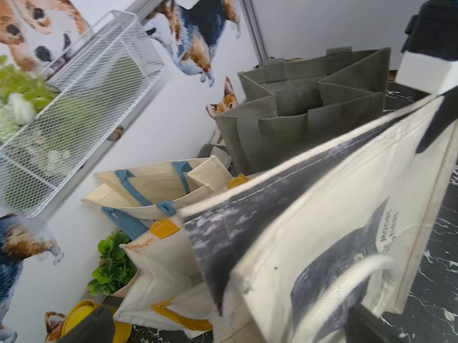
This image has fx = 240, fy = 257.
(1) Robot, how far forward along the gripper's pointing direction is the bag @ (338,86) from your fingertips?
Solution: 0.308 m ahead.
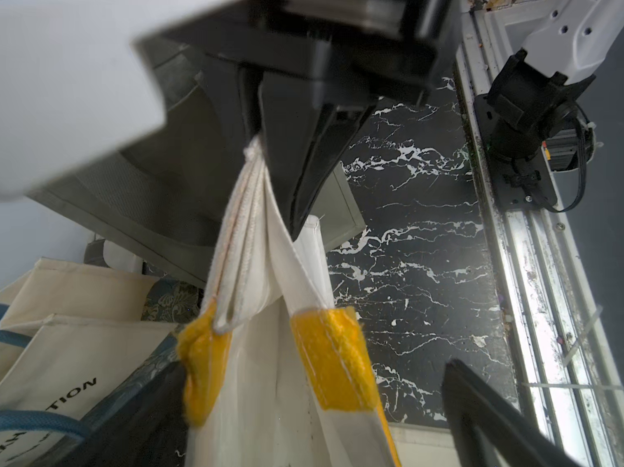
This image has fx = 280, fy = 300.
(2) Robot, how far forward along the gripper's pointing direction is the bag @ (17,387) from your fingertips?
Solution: 0.084 m ahead.
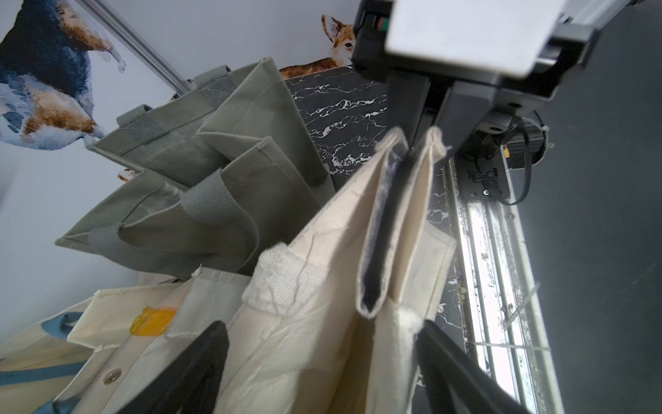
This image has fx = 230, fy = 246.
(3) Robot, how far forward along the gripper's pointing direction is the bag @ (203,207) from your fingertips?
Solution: 0.112 m ahead.
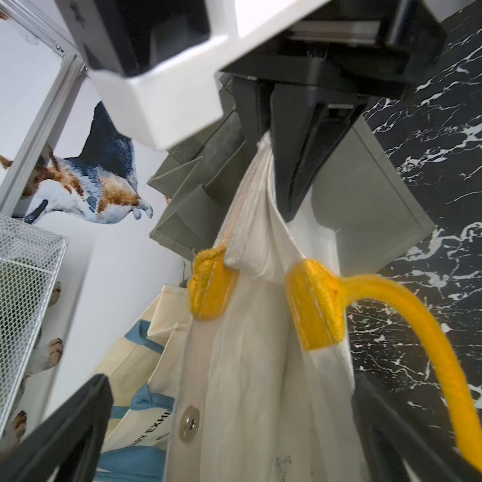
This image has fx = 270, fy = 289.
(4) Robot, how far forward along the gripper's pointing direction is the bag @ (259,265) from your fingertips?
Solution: 0.060 m ahead.
